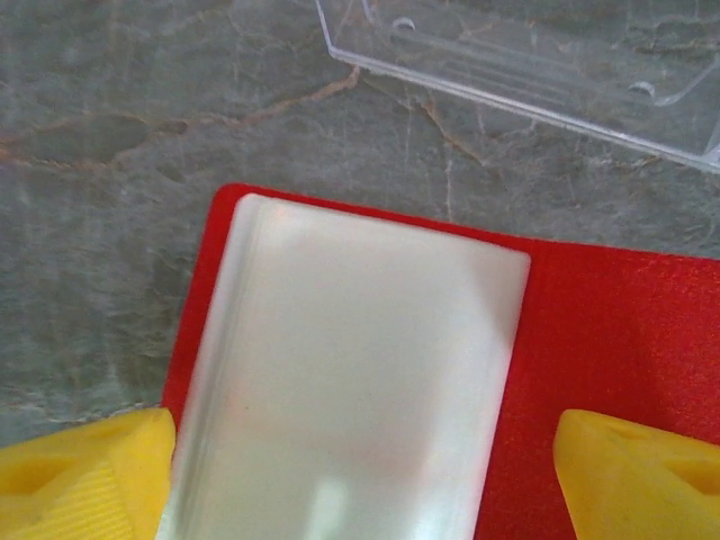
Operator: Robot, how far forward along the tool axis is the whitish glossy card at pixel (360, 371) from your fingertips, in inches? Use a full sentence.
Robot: Only counting the approach direction, the whitish glossy card at pixel (360, 371) is forward of the fingertip plane by 0.4 in.
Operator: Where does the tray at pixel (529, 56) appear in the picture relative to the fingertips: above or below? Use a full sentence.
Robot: The tray at pixel (529, 56) appears above the fingertips in the picture.
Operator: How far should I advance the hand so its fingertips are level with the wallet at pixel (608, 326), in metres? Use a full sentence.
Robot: The approach-axis offset between the TCP and the wallet at pixel (608, 326) is 0.013 m.
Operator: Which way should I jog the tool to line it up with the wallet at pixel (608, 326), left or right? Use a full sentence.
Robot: Measured against the claw, the wallet at pixel (608, 326) lies right.
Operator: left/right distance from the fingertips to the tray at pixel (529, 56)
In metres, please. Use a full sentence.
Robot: In the left-right direction, the tray at pixel (529, 56) is displaced from the claw by 0.042 m to the right.
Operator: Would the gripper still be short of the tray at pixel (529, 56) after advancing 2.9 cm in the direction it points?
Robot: yes
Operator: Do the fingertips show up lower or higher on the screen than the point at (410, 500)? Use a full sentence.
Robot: The fingertips are higher in the 2D image.
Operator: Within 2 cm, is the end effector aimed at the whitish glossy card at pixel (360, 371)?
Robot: yes
